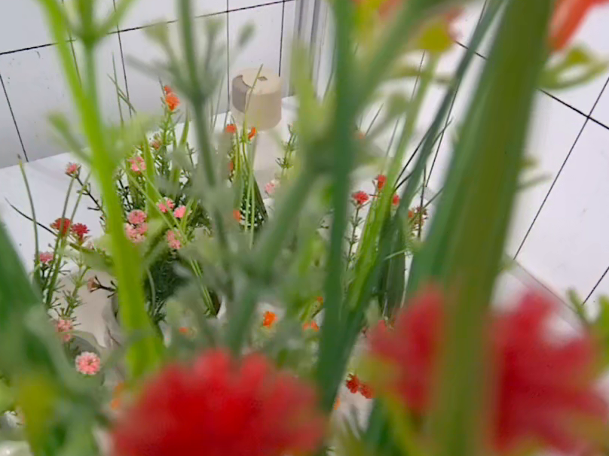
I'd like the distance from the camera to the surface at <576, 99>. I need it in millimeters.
That's 458 millimeters.
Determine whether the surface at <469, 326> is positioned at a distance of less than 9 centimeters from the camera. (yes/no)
yes
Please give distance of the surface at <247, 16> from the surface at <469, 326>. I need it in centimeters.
69.7 centimeters or so.
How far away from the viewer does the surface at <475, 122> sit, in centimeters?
The depth is 4.2 centimeters.
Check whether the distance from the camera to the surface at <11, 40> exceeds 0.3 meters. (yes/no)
yes
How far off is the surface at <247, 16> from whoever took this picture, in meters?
0.680 meters, roughly.
